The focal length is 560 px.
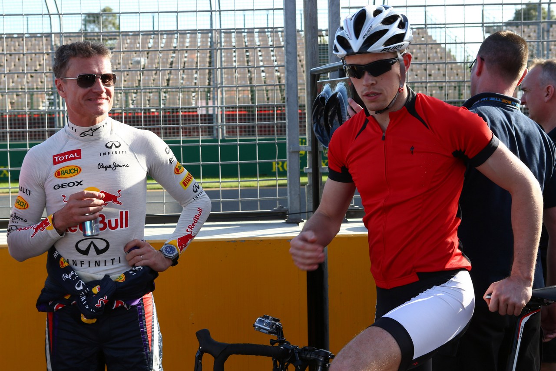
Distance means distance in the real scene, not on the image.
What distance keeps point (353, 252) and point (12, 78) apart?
3.34 m

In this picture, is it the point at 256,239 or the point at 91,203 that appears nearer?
the point at 91,203

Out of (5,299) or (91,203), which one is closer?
(91,203)

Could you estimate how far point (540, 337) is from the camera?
9.68 ft

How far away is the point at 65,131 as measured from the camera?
293 centimetres

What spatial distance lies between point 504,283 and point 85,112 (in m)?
2.13

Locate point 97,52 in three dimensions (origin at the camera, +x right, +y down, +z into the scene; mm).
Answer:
(-948, -700, 2928)

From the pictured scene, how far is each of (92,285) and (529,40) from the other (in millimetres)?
3981

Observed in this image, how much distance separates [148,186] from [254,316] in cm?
168

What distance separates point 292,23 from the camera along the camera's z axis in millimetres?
4250

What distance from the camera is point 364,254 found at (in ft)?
13.3

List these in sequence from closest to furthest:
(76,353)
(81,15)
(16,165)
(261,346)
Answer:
(261,346)
(76,353)
(81,15)
(16,165)

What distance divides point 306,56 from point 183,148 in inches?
62.6

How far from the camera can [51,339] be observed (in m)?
2.81

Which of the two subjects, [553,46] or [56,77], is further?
[553,46]

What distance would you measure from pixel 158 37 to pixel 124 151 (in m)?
2.17

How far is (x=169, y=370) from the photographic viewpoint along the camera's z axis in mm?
4039

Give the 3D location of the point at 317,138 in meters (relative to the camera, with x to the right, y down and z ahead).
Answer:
(0.24, -0.29, 3.41)

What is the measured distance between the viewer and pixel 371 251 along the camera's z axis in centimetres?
253

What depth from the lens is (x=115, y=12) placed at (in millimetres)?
4738

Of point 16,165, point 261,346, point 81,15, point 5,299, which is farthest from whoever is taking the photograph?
point 16,165

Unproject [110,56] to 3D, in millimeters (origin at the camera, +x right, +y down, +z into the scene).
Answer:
(-915, -703, 3029)

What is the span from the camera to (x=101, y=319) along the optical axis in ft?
9.07
